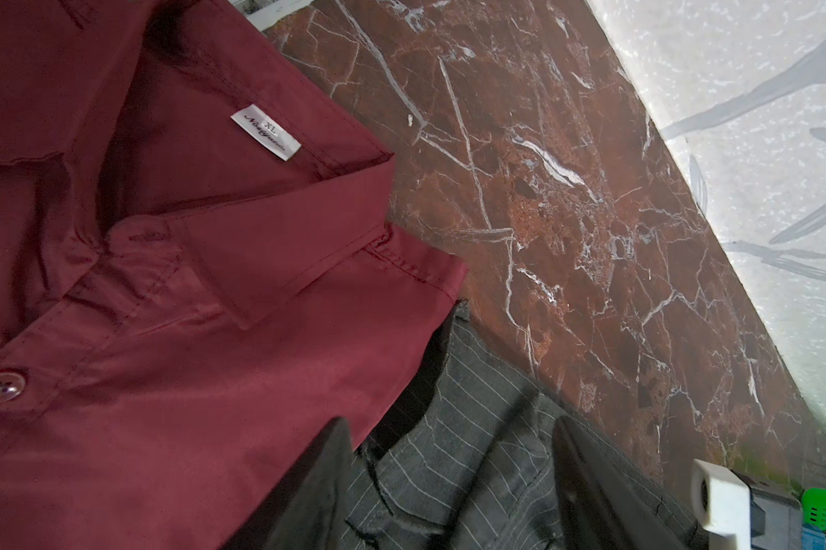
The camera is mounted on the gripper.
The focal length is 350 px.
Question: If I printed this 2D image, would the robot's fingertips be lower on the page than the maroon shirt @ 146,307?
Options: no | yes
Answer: yes

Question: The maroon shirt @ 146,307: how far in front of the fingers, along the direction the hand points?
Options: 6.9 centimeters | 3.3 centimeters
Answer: 6.9 centimeters

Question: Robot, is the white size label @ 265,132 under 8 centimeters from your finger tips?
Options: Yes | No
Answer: No

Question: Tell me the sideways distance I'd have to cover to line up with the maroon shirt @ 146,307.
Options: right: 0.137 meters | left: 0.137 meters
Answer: left: 0.137 meters

